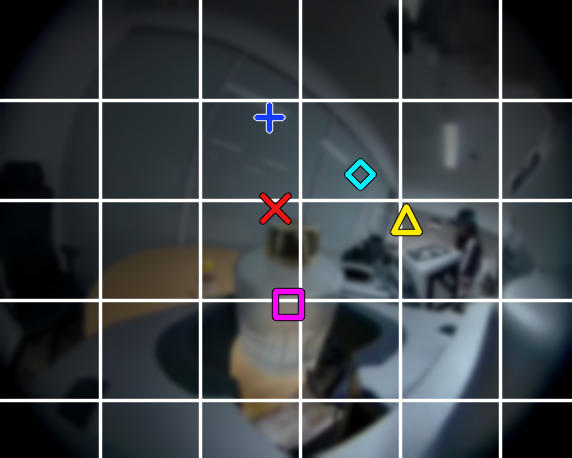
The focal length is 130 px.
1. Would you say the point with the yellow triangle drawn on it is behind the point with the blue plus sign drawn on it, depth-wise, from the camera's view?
Yes
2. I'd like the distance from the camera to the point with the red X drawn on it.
Around 118 centimeters
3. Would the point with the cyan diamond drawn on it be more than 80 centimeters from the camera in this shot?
Yes
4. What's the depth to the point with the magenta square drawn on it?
Around 5 centimeters
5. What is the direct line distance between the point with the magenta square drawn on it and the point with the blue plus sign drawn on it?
Around 128 centimeters
